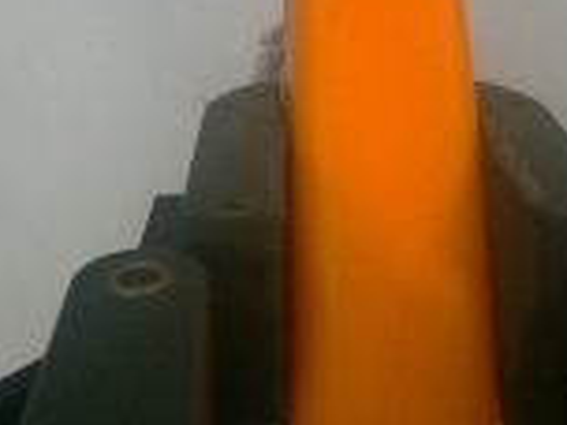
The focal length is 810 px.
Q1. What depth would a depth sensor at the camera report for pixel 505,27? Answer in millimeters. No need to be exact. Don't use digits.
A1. One hundred ninety-three millimetres.

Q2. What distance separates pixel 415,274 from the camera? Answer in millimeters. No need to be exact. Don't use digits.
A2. Eighty-three millimetres.

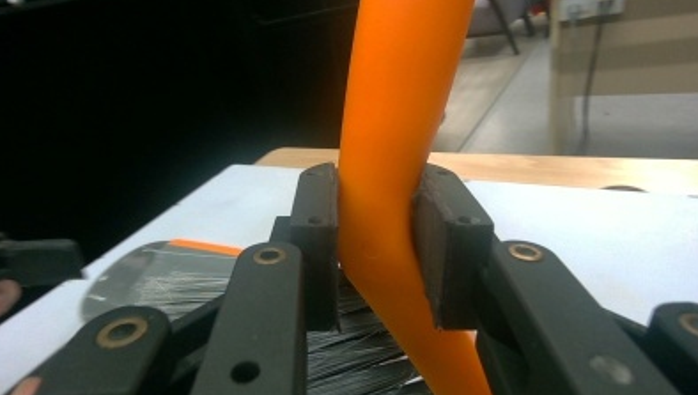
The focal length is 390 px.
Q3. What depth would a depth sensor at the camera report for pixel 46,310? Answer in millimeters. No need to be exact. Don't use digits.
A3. Four hundred seven millimetres.

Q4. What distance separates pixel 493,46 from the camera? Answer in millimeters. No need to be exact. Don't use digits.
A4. Three thousand five hundred forty-eight millimetres.

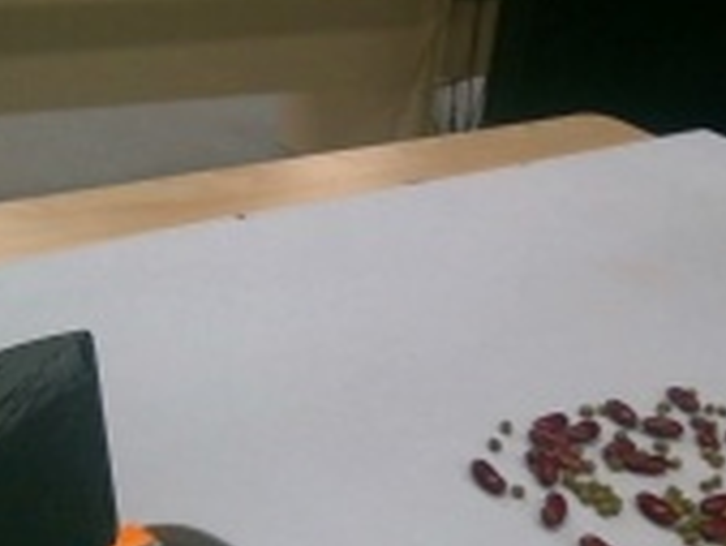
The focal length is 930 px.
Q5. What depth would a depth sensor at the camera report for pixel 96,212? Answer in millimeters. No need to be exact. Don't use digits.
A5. Four hundred ninety-one millimetres.

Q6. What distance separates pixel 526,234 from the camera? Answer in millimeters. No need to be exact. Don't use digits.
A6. Four hundred eighty-six millimetres.

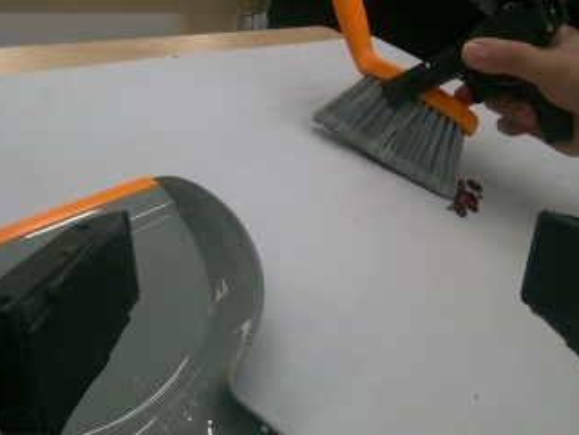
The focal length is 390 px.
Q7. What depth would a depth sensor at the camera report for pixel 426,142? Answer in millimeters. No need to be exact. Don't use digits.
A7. Three hundred thirty-nine millimetres.

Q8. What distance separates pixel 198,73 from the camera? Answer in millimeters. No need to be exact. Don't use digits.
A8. Four hundred eight millimetres.

